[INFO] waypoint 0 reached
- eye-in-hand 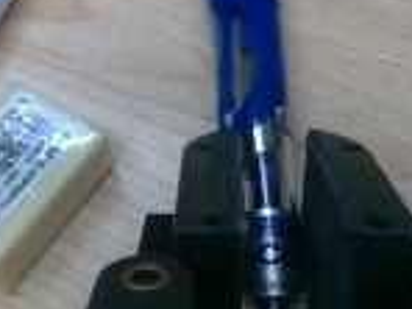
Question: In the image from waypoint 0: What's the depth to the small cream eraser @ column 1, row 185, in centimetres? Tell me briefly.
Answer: 10.3 centimetres from the camera.

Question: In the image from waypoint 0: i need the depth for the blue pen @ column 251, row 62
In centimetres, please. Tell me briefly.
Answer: Its depth is about 10.8 centimetres.

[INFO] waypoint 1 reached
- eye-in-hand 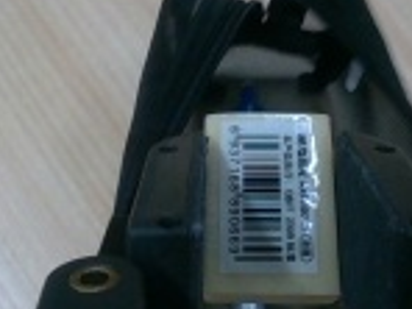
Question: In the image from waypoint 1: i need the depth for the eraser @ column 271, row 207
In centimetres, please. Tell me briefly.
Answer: Roughly 10.5 centimetres.

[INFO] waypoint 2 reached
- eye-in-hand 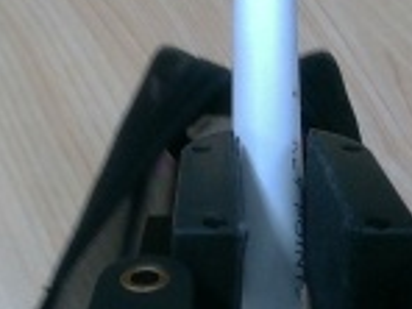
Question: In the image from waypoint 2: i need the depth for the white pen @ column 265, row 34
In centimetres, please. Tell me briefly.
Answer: Roughly 10.2 centimetres from the viewpoint.

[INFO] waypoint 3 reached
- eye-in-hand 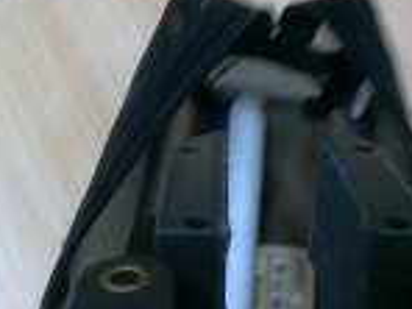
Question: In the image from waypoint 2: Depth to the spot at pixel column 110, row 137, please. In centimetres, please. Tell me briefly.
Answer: Maybe 25.6 centimetres.

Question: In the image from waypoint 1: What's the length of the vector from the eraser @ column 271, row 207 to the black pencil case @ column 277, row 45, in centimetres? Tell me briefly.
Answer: That's roughly 12.7 centimetres.

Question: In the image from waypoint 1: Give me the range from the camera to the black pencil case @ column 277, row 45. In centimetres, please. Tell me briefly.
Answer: I'd say 22.1 centimetres.

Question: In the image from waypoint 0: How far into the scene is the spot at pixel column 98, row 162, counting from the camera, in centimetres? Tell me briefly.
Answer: It's 11.2 centimetres away.

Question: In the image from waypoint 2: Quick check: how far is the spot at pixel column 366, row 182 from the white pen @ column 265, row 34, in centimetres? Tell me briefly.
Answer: approx 3.2 centimetres

